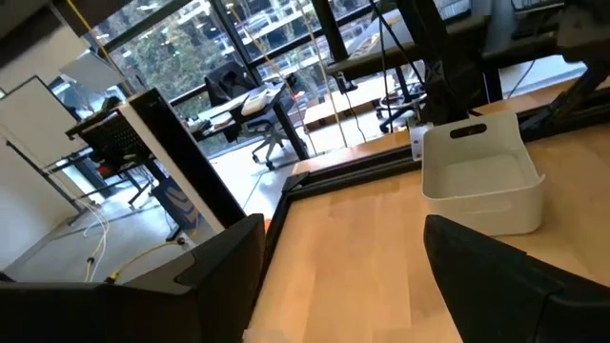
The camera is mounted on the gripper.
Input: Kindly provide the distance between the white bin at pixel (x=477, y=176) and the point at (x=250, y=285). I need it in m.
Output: 0.502 m
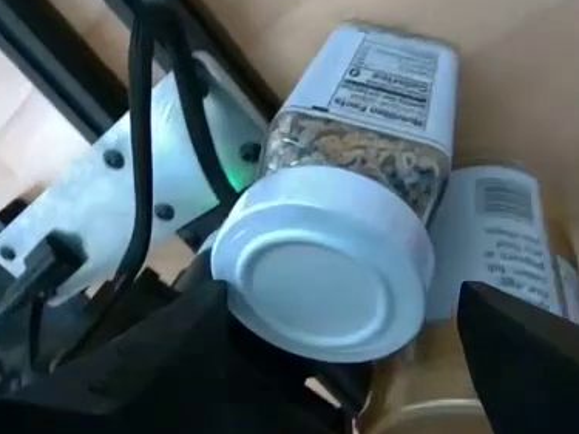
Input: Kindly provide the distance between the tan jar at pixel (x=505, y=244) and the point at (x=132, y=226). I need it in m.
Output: 0.155 m
